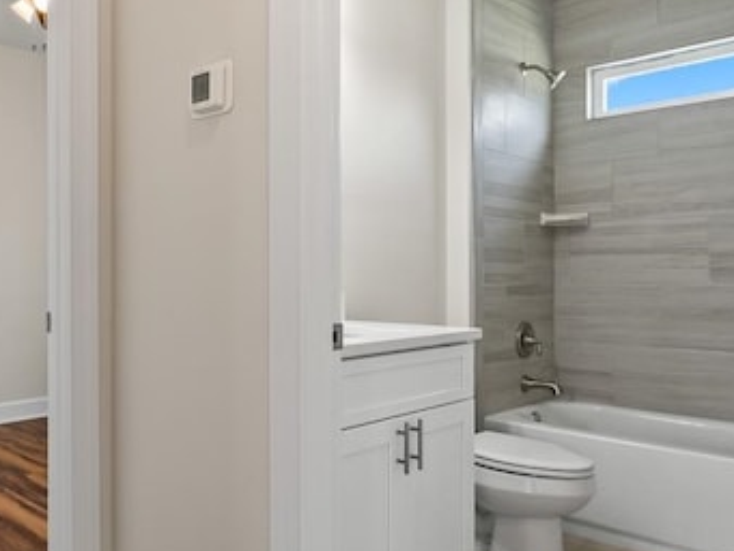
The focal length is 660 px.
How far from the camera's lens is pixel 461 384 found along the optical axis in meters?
2.19

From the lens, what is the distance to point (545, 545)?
2514 millimetres

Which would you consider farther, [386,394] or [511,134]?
[511,134]

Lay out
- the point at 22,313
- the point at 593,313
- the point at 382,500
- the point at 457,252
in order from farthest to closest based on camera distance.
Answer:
the point at 22,313
the point at 593,313
the point at 457,252
the point at 382,500

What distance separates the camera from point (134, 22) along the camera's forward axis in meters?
1.69

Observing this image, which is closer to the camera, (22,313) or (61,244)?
(61,244)

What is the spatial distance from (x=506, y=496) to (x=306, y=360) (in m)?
1.40

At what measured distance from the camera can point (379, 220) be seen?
9.10 feet

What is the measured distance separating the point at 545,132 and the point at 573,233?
557 millimetres

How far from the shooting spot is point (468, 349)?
7.29 ft

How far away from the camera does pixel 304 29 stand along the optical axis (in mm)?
1354

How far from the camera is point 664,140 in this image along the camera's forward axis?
3448 mm

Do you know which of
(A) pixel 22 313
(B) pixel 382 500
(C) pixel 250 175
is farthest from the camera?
(A) pixel 22 313

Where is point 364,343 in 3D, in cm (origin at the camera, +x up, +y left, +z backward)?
(-18, 2, -177)

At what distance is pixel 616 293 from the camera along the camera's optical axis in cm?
355

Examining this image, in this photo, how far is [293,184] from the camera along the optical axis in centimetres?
136

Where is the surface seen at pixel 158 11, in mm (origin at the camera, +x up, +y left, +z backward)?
(686, 544, -1626)

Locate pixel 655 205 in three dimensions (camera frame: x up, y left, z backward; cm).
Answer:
(34, -136, -345)

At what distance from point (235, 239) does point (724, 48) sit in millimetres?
2868

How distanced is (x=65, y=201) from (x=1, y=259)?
10.7ft

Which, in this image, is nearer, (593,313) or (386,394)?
(386,394)

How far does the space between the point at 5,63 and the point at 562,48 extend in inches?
144

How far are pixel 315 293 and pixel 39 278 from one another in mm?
3931
